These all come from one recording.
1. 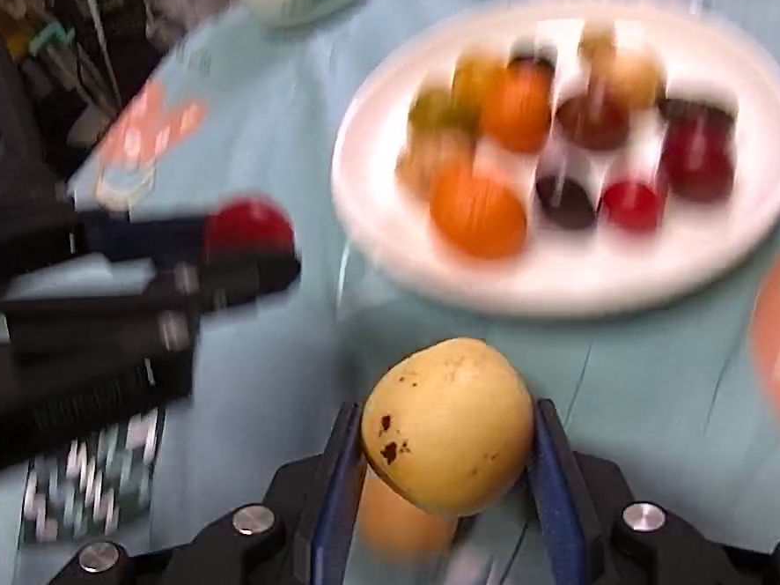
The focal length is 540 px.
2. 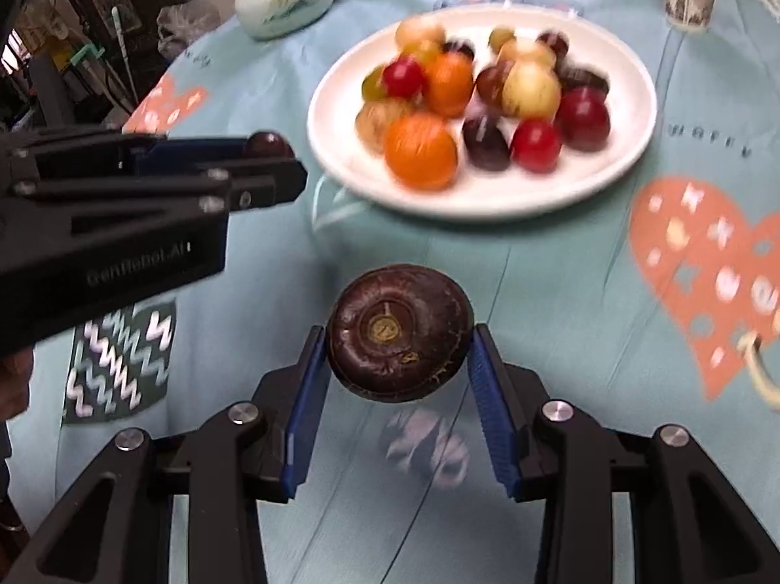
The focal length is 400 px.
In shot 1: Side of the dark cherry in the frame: right.
